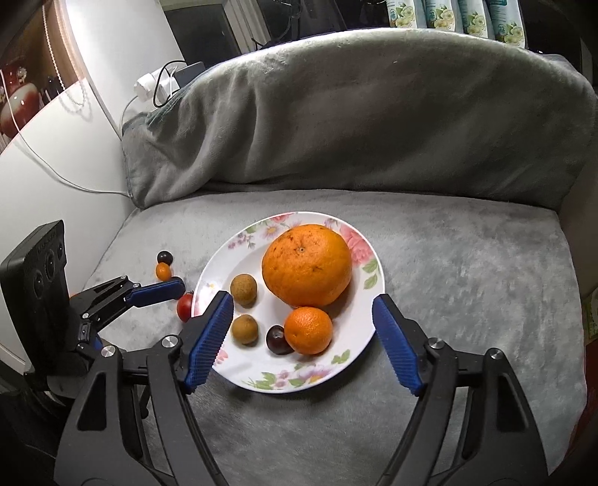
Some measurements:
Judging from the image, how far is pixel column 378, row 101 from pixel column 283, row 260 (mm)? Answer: 178 mm
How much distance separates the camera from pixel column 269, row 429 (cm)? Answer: 13.4 cm
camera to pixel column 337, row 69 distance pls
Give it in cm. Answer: 18.2 cm
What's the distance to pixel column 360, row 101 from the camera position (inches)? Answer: 7.8 in
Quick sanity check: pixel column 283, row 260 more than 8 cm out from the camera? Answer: yes
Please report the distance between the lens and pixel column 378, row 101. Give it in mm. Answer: 192 mm
